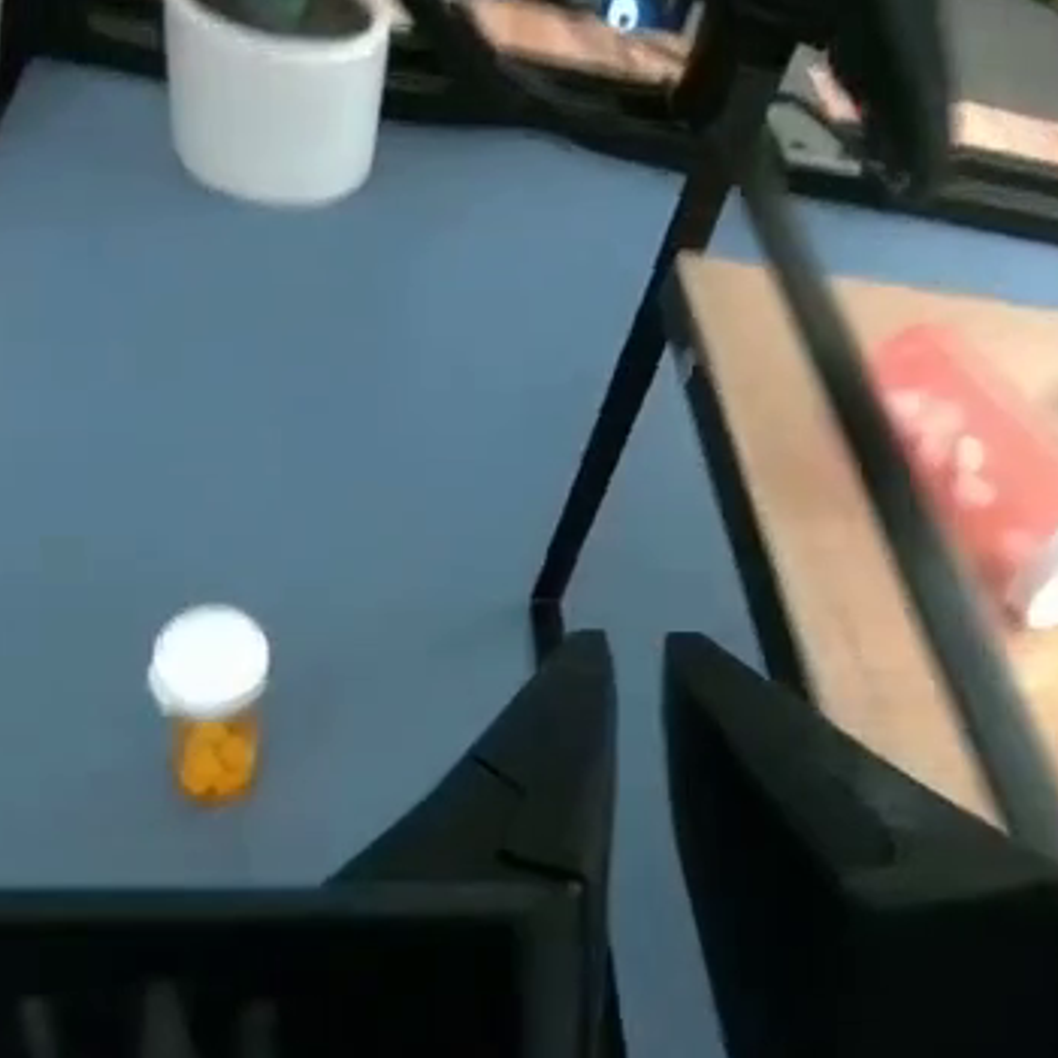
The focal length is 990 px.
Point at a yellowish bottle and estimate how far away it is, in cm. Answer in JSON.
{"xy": [213, 645], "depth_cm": 23.3}
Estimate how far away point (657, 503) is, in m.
0.39
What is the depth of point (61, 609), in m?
0.29
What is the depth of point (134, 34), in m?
0.48
